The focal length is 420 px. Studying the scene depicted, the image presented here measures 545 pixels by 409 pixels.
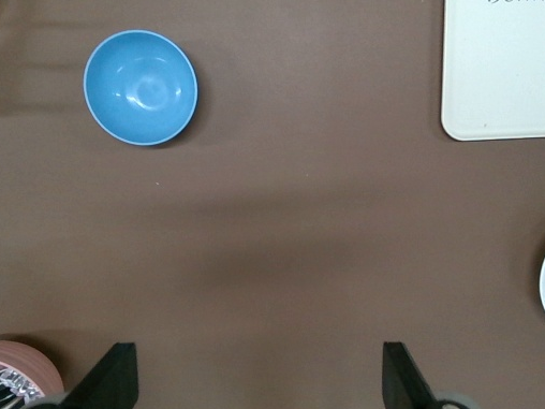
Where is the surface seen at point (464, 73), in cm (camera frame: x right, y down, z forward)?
(25.7, -17.6, 54.1)

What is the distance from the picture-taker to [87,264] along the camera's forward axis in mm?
600

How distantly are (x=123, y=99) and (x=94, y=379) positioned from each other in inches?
18.31

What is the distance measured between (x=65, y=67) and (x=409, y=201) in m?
0.49

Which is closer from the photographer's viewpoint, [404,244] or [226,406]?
[404,244]

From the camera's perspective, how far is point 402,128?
559 millimetres

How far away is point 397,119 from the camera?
0.56m

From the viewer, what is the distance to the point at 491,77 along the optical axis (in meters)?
0.54

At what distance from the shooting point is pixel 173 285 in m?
0.61

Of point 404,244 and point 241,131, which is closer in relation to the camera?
point 241,131

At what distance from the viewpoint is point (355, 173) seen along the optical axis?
573 millimetres

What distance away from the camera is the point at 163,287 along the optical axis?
61.0 cm

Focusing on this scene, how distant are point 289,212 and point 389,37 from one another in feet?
0.88

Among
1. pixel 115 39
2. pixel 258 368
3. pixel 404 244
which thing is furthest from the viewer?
pixel 258 368

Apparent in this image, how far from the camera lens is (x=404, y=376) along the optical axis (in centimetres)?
12.2

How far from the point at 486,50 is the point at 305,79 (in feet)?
0.80

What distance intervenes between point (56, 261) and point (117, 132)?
0.22 m

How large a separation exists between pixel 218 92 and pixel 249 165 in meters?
0.10

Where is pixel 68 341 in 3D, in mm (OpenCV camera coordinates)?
(-303, 203, 629)

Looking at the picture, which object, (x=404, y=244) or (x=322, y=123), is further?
(x=404, y=244)

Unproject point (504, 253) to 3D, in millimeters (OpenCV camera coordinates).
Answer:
(346, 73, 605)

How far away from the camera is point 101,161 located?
0.56m

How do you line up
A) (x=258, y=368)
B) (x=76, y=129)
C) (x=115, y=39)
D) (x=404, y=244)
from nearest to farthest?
(x=115, y=39), (x=76, y=129), (x=404, y=244), (x=258, y=368)
